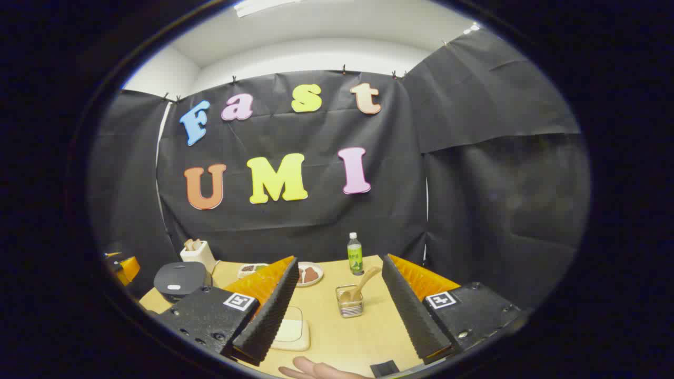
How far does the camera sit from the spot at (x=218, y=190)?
32.9 in

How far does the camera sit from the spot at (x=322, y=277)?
25.8 in

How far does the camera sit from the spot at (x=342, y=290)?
17.1 in

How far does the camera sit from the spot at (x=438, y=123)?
29.5 in

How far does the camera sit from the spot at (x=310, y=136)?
37.1 in

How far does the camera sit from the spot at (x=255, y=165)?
35.3 in

